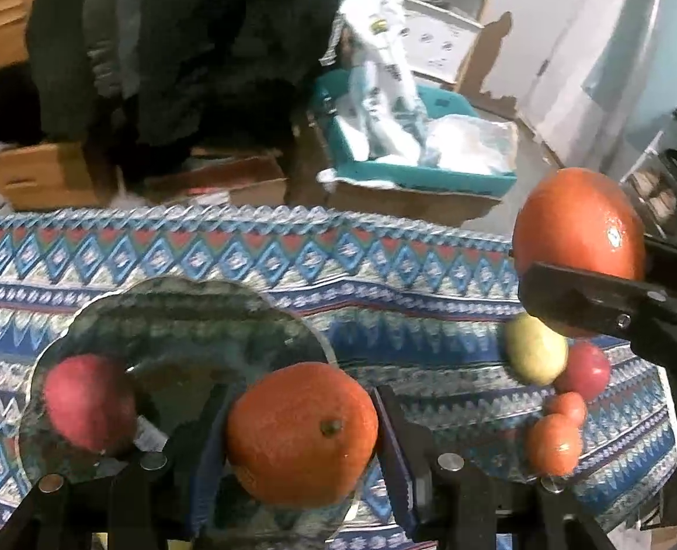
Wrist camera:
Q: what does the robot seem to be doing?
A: moving fruit to or from a plate
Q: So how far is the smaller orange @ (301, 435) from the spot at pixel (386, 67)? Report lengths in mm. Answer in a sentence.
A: The segment joining the smaller orange @ (301, 435) and the spot at pixel (386, 67) has a length of 524 millimetres.
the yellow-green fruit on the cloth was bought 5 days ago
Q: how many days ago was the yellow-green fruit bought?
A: 5 days ago
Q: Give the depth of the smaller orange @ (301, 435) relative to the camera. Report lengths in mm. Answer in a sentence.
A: The smaller orange @ (301, 435) sits 82 millimetres from the camera.
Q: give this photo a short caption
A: robot grippers holding fruit over a patterned tablecloth
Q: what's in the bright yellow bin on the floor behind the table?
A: the bin is teal, and it has plastic bags in it
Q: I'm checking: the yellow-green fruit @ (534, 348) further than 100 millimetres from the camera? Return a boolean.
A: true
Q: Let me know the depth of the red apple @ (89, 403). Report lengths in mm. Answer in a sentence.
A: Measured from the camera, the red apple @ (89, 403) is 174 millimetres away.
